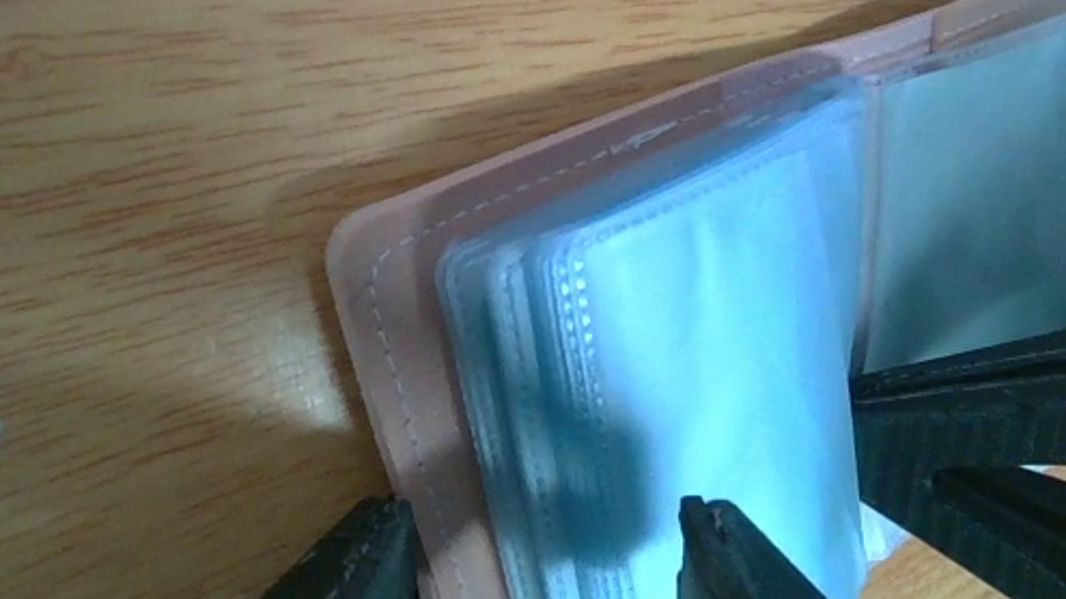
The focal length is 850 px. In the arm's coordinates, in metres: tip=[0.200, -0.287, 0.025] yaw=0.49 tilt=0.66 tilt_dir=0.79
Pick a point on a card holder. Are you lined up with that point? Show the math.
Card holder: at (388, 248)
Where the gripper would land if lowered straight down: (527, 529)
Offset right in the picture ≈ -0.012 m
Offset up in the picture ≈ 0.033 m
Picture right, in the arm's axes = (cos(yaw), sin(yaw)) = (cos(0.49), sin(0.49)) = (0.882, 0.471)
Picture up, in the arm's axes = (-sin(yaw), cos(yaw)) = (-0.471, 0.882)
Move = offset right × picture right + offset up × picture up = -0.012 × (0.882, 0.471) + 0.033 × (-0.471, 0.882) = (-0.026, 0.023) m
Goal = tip + move = (0.200, -0.287) + (-0.026, 0.023) = (0.174, -0.264) m
Distance to move = √((-0.026)² + 0.023²) = 0.035 m
Lined up (within 0.02 m)? 0.035 ≥ 0.02, so no
